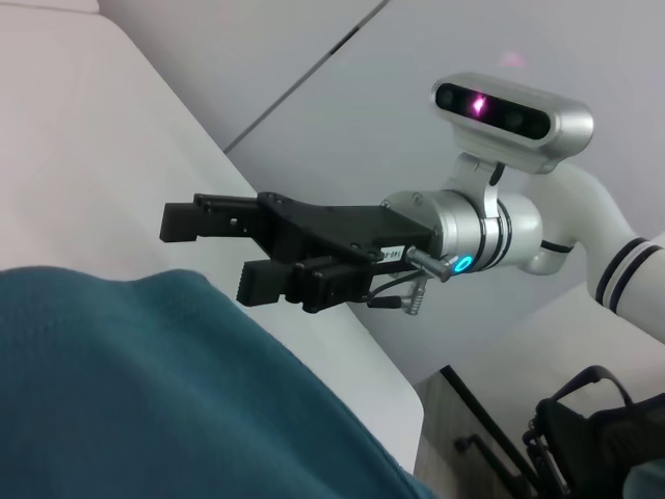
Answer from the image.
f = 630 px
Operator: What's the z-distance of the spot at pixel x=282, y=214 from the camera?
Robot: roughly 33 cm
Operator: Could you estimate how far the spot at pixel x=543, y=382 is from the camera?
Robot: roughly 273 cm
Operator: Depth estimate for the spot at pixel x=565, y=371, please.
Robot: roughly 268 cm
